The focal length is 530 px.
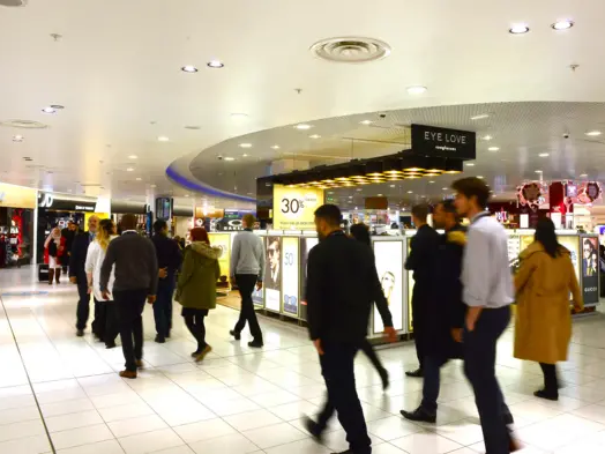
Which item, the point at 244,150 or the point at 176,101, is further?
the point at 244,150

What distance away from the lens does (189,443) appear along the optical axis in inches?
145

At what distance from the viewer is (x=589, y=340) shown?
6.93 metres

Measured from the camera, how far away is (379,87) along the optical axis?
6130 millimetres

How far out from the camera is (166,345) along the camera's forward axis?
6.89 meters

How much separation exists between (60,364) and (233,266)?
219 cm

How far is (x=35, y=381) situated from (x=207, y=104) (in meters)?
3.87

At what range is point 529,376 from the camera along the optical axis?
5.18m

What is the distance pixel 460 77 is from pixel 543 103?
260 centimetres

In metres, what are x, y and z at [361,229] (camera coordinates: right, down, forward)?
(0.62, 0.02, 5.48)

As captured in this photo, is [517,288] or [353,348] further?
[517,288]

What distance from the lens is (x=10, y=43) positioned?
484 centimetres

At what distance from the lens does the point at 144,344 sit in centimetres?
697

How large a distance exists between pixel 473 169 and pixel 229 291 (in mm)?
8086

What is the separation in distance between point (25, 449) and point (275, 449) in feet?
5.55

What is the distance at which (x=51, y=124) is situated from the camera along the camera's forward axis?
27.7 feet

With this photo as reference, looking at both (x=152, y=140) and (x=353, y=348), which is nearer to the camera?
(x=353, y=348)

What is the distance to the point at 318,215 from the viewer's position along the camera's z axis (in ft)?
11.1

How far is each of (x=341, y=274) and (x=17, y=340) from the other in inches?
233

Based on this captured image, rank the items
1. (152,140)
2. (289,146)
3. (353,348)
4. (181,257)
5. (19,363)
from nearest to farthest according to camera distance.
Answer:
(353,348)
(19,363)
(181,257)
(152,140)
(289,146)

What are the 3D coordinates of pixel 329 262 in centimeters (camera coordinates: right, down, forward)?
(16, 21, 312)

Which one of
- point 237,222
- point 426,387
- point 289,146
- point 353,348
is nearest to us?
point 353,348

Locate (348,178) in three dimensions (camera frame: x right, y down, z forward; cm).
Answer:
(106, -112, 1217)
